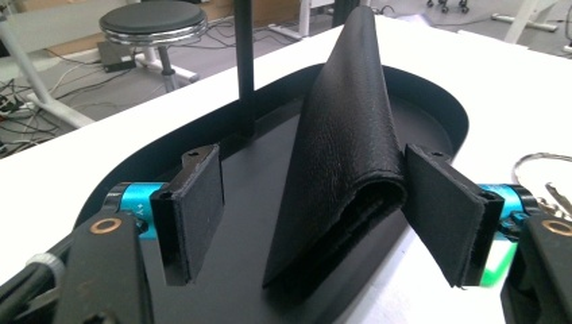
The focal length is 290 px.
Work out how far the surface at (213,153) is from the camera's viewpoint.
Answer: Approximately 10.6 cm.
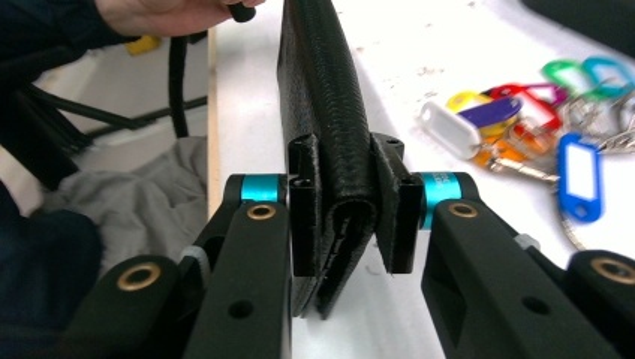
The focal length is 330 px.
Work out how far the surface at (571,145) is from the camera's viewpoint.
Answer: Approximately 16.1 cm.
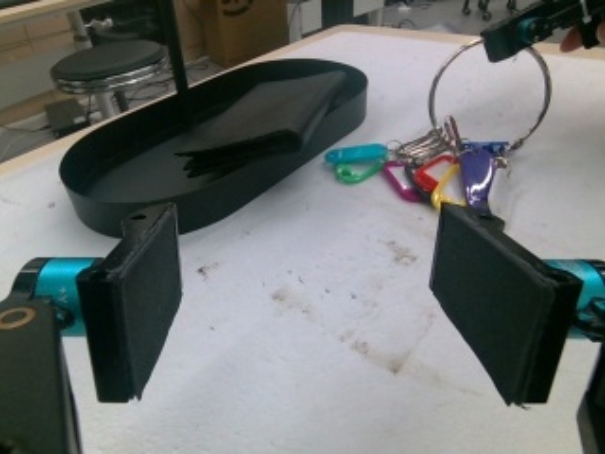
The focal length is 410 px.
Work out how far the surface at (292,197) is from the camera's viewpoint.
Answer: Approximately 29.6 cm.
